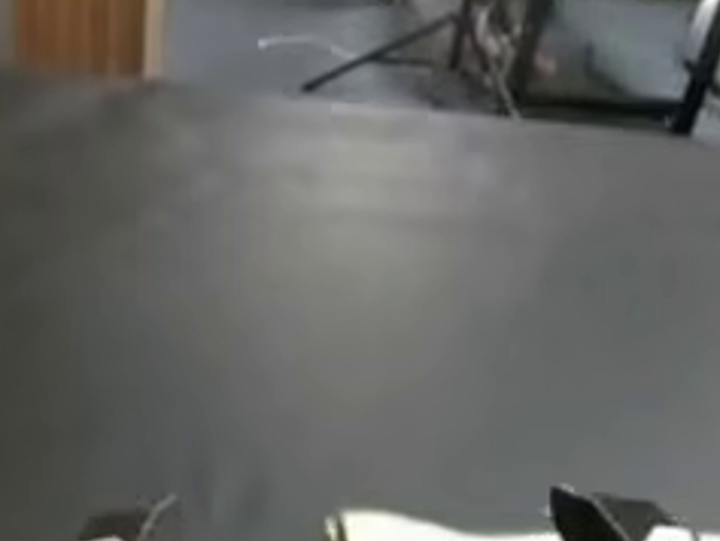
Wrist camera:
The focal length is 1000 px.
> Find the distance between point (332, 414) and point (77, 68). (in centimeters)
83.5
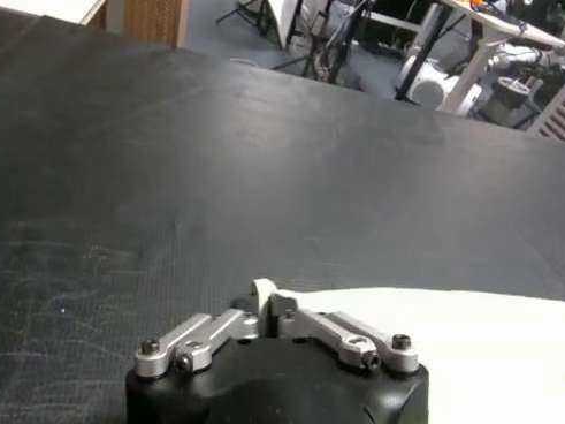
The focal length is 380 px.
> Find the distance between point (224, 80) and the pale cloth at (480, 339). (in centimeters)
35.4
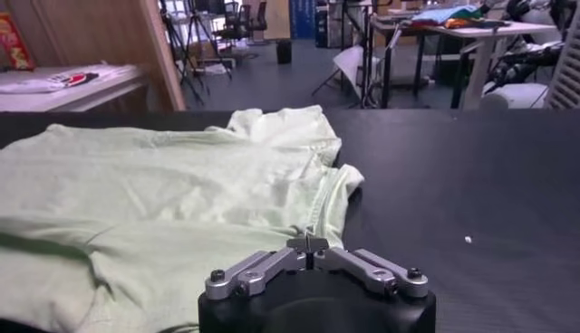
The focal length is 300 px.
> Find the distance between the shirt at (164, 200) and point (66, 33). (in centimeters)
147.7
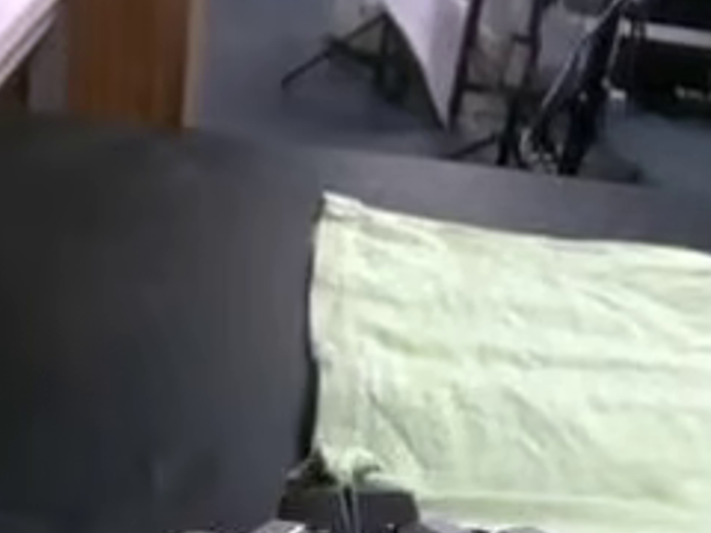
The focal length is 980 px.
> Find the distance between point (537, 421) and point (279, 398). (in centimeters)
9.2
